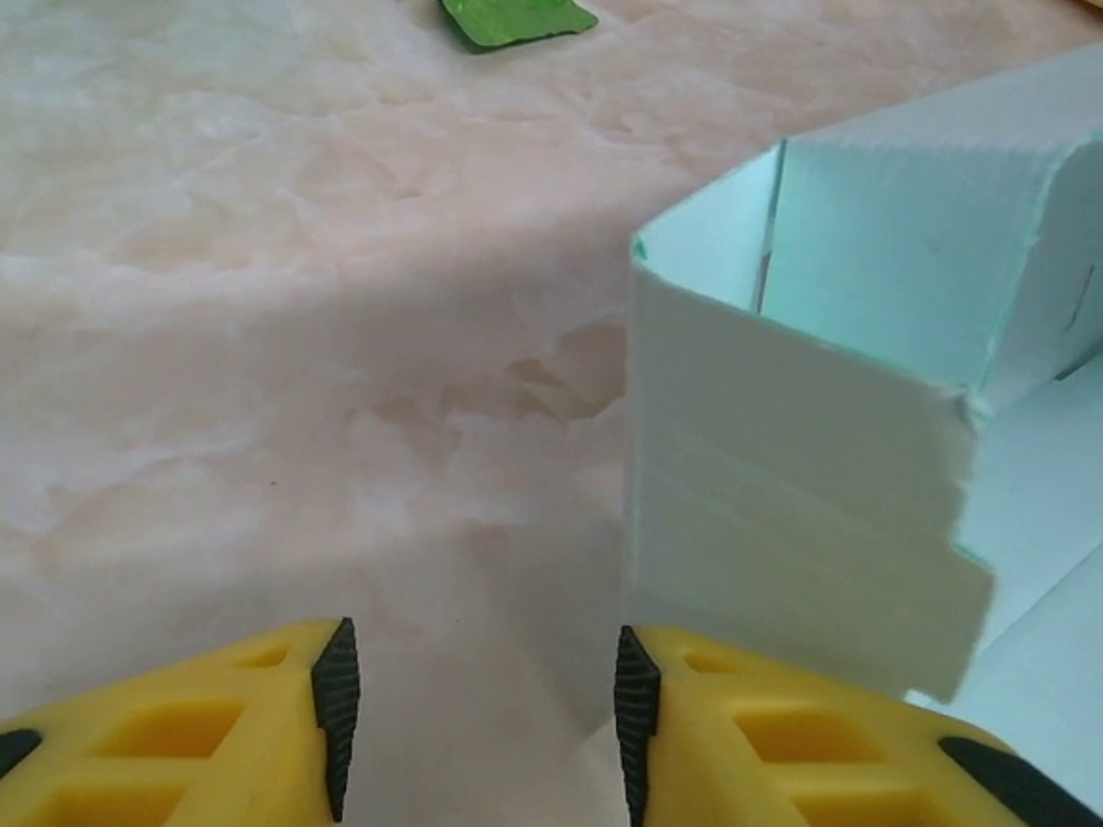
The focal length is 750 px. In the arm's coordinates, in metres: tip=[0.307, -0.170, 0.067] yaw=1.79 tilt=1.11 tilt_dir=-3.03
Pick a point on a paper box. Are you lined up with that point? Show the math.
Paper box: pixel (868, 314)
Where the gripper would land if lowered vertically: (422, 749)
Error right in the picture ≈ 0.051 m
Error up in the picture ≈ 0.045 m
Picture right, in the arm's axes = (cos(yaw), sin(yaw)) = (cos(1.79), sin(1.79)) = (-0.217, 0.976)
Picture up, in the arm's axes = (-sin(yaw), cos(yaw)) = (-0.976, -0.217)
Move = error right · picture right + error up · picture up = 0.051 · (-0.217, 0.976) + 0.045 · (-0.976, -0.217) = (-0.055, 0.040) m
Goal = tip + move = (0.307, -0.170) + (-0.055, 0.040) = (0.252, -0.130) m
Length of the move = √((-0.055)² + 0.040²) = 0.068 m
Lined up (within 0.02 m)? 0.068 ≥ 0.02, so no
